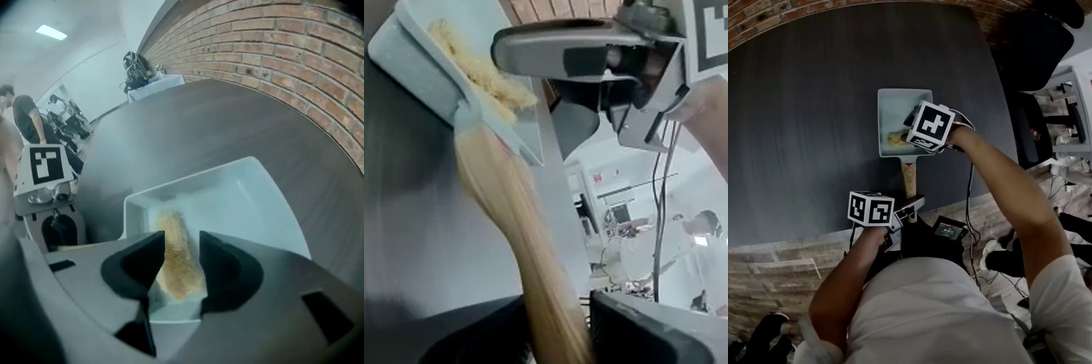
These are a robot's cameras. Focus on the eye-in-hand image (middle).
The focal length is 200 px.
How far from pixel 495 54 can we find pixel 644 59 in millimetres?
105

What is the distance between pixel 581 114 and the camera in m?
0.949

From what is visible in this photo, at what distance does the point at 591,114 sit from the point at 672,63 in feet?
3.161

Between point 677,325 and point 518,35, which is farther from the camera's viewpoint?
point 518,35

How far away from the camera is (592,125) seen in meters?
1.135

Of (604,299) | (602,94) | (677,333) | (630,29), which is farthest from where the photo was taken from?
(602,94)

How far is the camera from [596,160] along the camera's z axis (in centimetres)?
144.1

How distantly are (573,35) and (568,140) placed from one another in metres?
0.953

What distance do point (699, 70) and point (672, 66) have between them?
0.84 inches

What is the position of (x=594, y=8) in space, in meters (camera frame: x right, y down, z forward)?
(0.163, -0.613, 0.599)

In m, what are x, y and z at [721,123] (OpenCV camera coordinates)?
(0.173, -0.061, 0.162)

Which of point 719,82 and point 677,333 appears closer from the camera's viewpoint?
point 677,333

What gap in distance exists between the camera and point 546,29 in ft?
0.408

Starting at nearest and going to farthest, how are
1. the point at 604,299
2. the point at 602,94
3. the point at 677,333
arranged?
the point at 677,333, the point at 604,299, the point at 602,94

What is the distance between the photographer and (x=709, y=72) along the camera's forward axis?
0.369ft

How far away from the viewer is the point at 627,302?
0.246 feet

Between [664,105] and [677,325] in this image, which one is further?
[664,105]

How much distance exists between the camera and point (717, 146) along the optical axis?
17.8cm

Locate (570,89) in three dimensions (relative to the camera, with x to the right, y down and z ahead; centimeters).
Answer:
(2.4, -9.3, 19.7)

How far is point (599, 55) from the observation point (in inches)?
4.88

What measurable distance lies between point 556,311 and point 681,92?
0.160 m

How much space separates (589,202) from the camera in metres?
1.232

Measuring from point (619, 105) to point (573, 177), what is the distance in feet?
4.021
